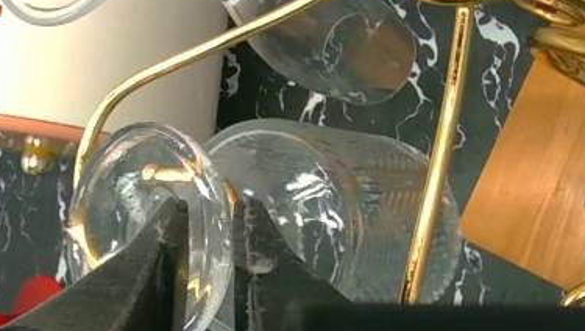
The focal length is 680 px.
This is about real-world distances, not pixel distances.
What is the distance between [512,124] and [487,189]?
0.145 ft

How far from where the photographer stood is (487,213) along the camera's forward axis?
0.44 metres

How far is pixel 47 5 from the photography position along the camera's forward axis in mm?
181

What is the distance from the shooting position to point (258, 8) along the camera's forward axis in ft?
0.83

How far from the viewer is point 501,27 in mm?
464

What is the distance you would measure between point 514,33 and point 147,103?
0.25 metres

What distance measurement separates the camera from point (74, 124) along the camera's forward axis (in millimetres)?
363

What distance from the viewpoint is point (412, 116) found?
0.49 m

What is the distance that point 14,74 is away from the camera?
351 millimetres

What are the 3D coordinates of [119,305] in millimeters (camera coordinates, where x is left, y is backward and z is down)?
(22, -85, 18)

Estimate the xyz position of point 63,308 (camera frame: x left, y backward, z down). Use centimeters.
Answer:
(2.9, -8.3, 1.8)

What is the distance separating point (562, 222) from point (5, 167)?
53.3 cm

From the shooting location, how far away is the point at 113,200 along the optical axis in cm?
15.5

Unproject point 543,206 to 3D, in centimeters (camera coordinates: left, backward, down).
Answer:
(-15.1, -42.1, 2.4)

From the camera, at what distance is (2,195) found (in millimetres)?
682

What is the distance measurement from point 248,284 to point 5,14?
31.6 cm
